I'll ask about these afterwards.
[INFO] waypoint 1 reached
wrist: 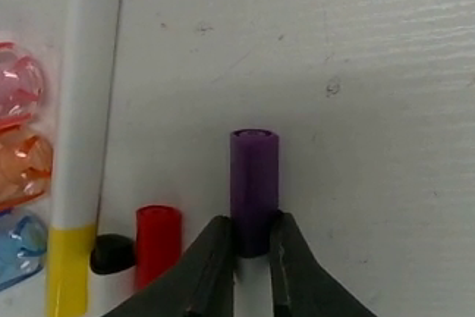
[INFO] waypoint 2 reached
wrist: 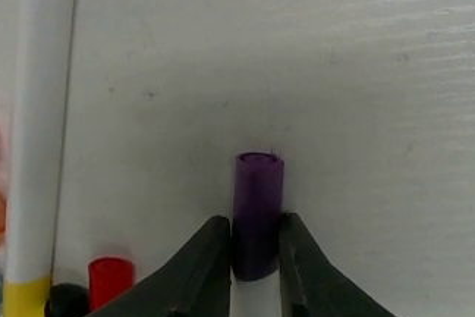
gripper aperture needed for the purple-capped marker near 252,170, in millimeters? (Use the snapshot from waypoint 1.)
11
